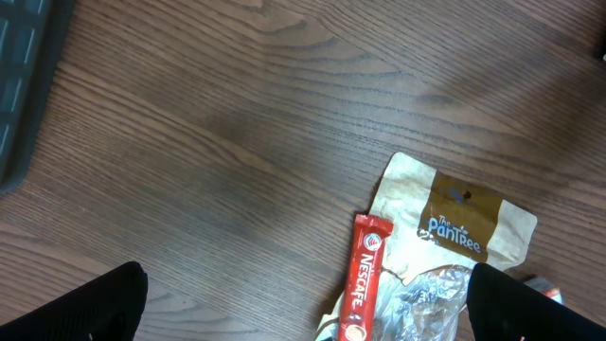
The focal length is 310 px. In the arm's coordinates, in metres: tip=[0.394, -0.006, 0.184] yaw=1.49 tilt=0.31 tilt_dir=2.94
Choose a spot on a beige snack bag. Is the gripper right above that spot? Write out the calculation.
Beige snack bag: pixel (461, 227)
Spot straight below the gripper: (295, 177)
Gap right in the picture ~ 0.150 m
Gap up in the picture ~ -0.042 m
Picture right, in the arm's axes = (cos(yaw), sin(yaw)) = (cos(1.49), sin(1.49)) = (0.081, 0.997)
Picture up, in the arm's axes = (-sin(yaw), cos(yaw)) = (-0.997, 0.081)
Move = gap right * picture right + gap up * picture up = 0.150 * (0.081, 0.997) + (-0.042) * (-0.997, 0.081) = (0.054, 0.146) m
New position = tip + move = (0.394, -0.006) + (0.054, 0.146) = (0.448, 0.140) m
Distance to move = sqrt(0.054**2 + 0.146**2) = 0.156 m
Lined up (within 0.02 m)? 0.156 >= 0.02, so no
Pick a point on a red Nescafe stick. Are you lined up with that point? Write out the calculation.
Red Nescafe stick: pixel (373, 228)
Spot straight below the gripper: (295, 177)
Gap right in the picture ~ 0.070 m
Gap up in the picture ~ -0.043 m
Picture right, in the arm's axes = (cos(yaw), sin(yaw)) = (cos(1.49), sin(1.49)) = (0.081, 0.997)
Picture up, in the arm's axes = (-sin(yaw), cos(yaw)) = (-0.997, 0.081)
Move = gap right * picture right + gap up * picture up = 0.070 * (0.081, 0.997) + (-0.043) * (-0.997, 0.081) = (0.049, 0.066) m
New position = tip + move = (0.394, -0.006) + (0.049, 0.066) = (0.443, 0.060) m
Distance to move = sqrt(0.049**2 + 0.066**2) = 0.082 m
Lined up (within 0.02 m)? 0.082 >= 0.02, so no
